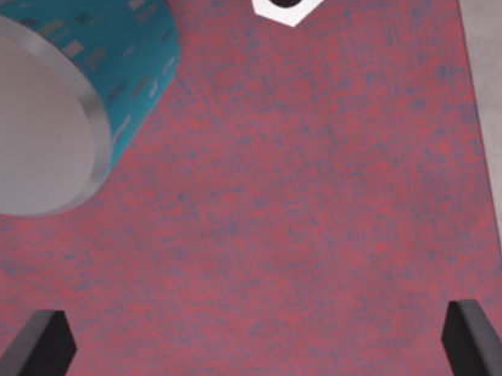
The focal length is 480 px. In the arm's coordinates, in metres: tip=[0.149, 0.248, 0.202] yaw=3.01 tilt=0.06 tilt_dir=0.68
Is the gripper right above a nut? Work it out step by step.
Nut: pixel (285, 7)
Spot straight below the gripper: (288, 66)
Gap right in the picture: about 0.000 m
Gap up in the picture: about 0.032 m
Picture right, in the arm's axes = (cos(yaw), sin(yaw)) = (cos(3.01), sin(3.01)) = (-0.991, 0.131)
Picture up, in the arm's axes = (-sin(yaw), cos(yaw)) = (-0.131, -0.991)
Move = gap right * picture right + gap up * picture up = 0.000 * (-0.991, 0.131) + 0.032 * (-0.131, -0.991) = (-0.004, -0.032) m
New position = tip + move = (0.149, 0.248) + (-0.004, -0.032) = (0.145, 0.216) m
Distance to move = sqrt((-0.004)^2 + (-0.032)^2) = 0.032 m
Lined up (within 0.02 m)? 0.032 >= 0.02, so no
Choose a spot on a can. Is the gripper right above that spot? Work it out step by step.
Can: pixel (38, 88)
Spot straight below the gripper: (288, 66)
Gap right in the picture: about -0.071 m
Gap up in the picture: about 0.030 m, after correcting for the viewing angle (in raw pixels, the point is below the landing spot)
Picture right, in the arm's axes = (cos(yaw), sin(yaw)) = (cos(3.01), sin(3.01)) = (-0.991, 0.131)
Picture up, in the arm's axes = (-sin(yaw), cos(yaw)) = (-0.131, -0.991)
Move = gap right * picture right + gap up * picture up = -0.071 * (-0.991, 0.131) + 0.030 * (-0.131, -0.991) = (0.066, -0.039) m
New position = tip + move = (0.149, 0.248) + (0.066, -0.039) = (0.215, 0.209) m
Distance to move = sqrt(0.066^2 + (-0.039)^2) = 0.077 m
Lined up (within 0.02 m)? 0.077 >= 0.02, so no
